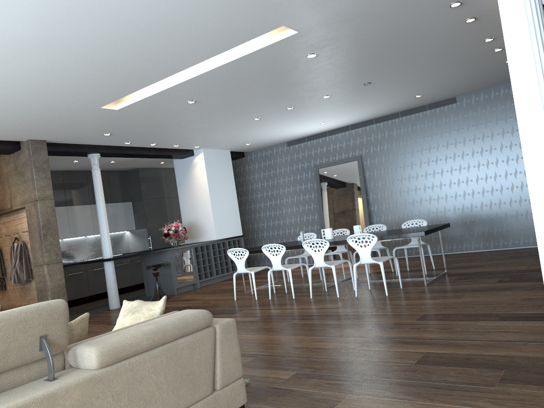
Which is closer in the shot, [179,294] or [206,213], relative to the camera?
[179,294]

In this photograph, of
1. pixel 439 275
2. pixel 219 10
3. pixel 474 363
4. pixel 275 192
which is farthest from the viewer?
pixel 275 192

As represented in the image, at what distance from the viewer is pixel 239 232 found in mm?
11116

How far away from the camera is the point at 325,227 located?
1073 cm

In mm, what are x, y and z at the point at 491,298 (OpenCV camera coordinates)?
(2341, 1005, 5020)

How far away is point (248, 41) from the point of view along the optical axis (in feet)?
15.6

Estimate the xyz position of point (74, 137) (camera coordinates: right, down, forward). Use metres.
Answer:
(-3.22, -1.09, 7.68)

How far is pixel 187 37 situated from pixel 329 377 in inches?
128

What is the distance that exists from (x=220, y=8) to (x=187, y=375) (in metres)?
2.92

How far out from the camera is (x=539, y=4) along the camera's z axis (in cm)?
195

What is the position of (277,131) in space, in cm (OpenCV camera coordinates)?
(11, -151, 984)

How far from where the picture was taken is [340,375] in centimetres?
337

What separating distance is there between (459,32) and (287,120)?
394 centimetres

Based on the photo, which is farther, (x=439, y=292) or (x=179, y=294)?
(x=179, y=294)

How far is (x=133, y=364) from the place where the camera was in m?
2.36

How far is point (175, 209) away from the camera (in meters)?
12.6

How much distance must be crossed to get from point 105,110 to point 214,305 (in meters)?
3.29

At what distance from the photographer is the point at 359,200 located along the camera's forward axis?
10237 millimetres

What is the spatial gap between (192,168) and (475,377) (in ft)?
28.2

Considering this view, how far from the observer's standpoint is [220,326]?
9.48ft

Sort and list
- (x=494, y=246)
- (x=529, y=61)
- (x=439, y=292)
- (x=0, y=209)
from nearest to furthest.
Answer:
1. (x=529, y=61)
2. (x=439, y=292)
3. (x=0, y=209)
4. (x=494, y=246)

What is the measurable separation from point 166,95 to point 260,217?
6.17 m

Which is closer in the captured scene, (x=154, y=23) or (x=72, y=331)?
(x=72, y=331)
